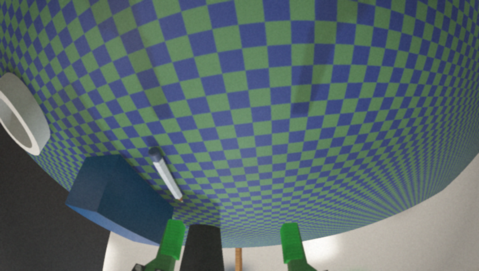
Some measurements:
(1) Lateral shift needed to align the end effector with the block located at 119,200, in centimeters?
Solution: left by 10.1 cm
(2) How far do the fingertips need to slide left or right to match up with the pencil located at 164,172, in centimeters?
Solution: left by 5.9 cm
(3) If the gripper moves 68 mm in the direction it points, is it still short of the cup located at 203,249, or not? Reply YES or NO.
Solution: NO
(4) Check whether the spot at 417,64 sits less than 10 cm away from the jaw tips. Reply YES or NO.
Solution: NO
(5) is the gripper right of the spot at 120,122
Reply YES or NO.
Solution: YES
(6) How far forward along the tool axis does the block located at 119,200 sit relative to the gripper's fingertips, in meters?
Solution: about 0.011 m
